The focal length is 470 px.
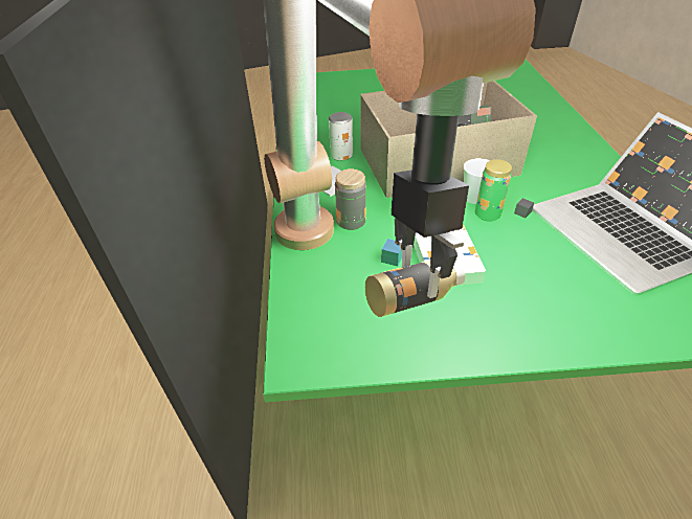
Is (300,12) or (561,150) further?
(561,150)

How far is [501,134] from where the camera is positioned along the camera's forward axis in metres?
1.184

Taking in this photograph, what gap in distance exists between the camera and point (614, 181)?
3.925 feet

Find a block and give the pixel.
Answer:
[391,253]

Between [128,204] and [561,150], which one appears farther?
[561,150]

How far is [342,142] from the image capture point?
1327 mm

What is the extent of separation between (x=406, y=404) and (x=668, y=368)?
2.547ft

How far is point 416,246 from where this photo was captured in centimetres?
106.2

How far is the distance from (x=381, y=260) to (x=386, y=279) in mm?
476

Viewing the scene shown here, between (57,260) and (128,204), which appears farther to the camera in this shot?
(57,260)

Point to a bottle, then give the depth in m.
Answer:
(406, 288), 0.571 m

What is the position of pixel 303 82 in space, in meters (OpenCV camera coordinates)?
(-0.074, -0.306, 0.813)

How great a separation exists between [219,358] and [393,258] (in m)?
0.461

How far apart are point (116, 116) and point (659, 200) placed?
44.95 inches

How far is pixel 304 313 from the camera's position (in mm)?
943

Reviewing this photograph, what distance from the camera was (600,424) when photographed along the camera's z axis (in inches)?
55.61

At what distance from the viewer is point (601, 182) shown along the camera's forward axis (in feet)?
4.009

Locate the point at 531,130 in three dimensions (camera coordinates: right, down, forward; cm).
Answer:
(46.5, -32.4, 119.7)

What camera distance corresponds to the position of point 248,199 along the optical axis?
1697 millimetres

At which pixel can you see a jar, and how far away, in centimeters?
(351, 199), 106.6 centimeters
